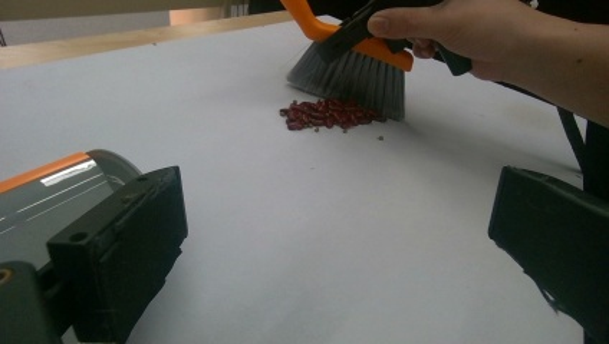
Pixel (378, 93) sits 35.7 cm from the camera.
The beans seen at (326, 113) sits 33.8 cm from the camera.
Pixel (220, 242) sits 19.6 cm from the camera.
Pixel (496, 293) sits 20.6 cm from the camera.
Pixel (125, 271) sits 6.3 cm from the camera.
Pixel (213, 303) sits 16.7 cm from the camera.
